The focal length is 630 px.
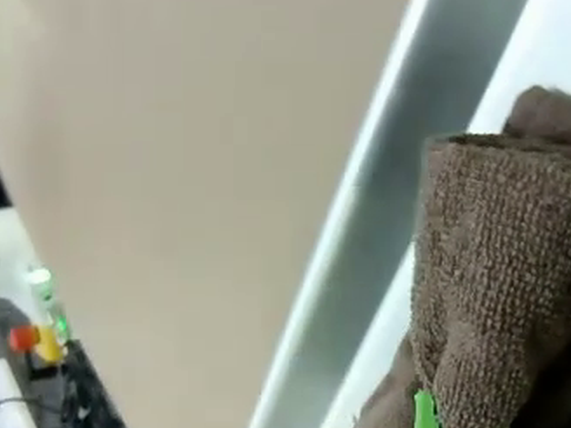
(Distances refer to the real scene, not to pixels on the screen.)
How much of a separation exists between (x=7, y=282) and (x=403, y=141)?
0.720 m

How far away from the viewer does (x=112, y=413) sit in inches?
32.64

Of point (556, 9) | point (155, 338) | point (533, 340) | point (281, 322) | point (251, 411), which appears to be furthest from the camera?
point (155, 338)

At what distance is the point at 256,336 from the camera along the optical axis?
0.270 meters

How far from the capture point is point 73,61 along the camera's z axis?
0.407 metres

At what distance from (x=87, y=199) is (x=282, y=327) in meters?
0.215

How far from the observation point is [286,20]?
22.6cm

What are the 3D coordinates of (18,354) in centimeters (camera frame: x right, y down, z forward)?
(-44.7, 22.6, 97.9)

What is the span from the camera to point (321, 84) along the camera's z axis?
216mm

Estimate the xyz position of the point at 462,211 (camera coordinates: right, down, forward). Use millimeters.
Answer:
(36, -1, 125)

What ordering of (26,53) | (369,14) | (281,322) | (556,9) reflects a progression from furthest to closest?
(26,53) → (281,322) → (369,14) → (556,9)

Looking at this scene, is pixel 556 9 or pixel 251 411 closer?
pixel 556 9

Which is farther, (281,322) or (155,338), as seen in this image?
(155,338)

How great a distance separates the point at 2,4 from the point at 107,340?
1.189ft

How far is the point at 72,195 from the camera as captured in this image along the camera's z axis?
1.443 feet

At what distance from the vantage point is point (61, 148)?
0.446m

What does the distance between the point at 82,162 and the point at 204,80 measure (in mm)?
169

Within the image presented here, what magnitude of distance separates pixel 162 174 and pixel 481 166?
0.220m

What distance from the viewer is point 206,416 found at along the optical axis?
1.053ft

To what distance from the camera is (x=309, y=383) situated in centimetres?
22.1

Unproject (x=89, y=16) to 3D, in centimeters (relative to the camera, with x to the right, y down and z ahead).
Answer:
(-12.5, -12.5, 37.9)

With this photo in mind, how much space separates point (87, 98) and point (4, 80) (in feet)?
0.793
